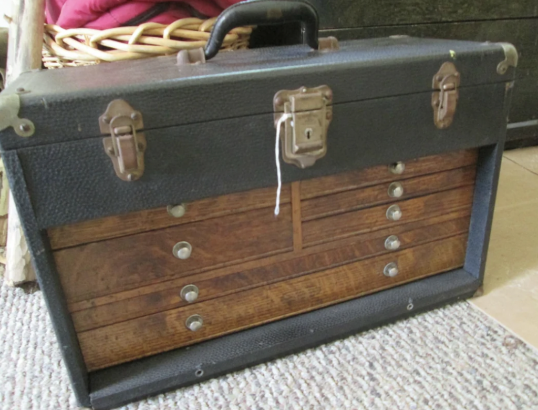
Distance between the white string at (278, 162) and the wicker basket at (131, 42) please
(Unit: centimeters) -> My estimate is 23.1 cm.
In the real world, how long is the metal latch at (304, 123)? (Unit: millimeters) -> around 74 mm
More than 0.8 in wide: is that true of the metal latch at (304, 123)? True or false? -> true
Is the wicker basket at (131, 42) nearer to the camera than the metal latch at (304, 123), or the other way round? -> The nearer one is the metal latch.
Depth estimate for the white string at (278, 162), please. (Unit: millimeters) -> Estimated at 676 mm.
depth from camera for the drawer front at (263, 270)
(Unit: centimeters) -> It's 73.3 cm away.
